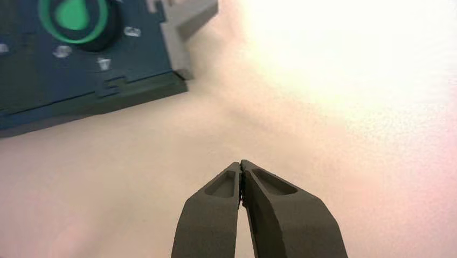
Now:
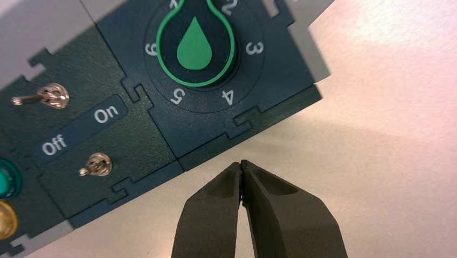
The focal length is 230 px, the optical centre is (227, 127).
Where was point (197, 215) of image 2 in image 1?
on the gripper
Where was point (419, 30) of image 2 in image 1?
[435, 134]
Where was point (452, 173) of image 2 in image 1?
[423, 242]
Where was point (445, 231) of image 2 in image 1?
out of view
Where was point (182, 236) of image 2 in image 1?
on the gripper
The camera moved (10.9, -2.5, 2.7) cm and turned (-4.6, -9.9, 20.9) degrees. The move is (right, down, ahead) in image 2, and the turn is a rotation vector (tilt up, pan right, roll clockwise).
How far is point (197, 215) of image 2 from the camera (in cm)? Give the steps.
Match in image 1: it moves with the camera, so can't triangulate
Depth ≈ 7.4 cm
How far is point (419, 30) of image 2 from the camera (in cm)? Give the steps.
Match in image 1: (435, 134)
Lens distortion: small
Without the rotation = (435, 134) rotated by (4.6, 9.9, -20.9) degrees = (507, 16)
Shift in x = 507 - 419 = 88 px
Pixels from centre = 507 - 227 = 280 px
Depth = (focal length * move right - pixels from centre * move ahead) / shift = (230 * 10.9 - 280 * 2.7) / 88 = (2507 - 756) / 88 = 1751 / 88 = 19.9 cm
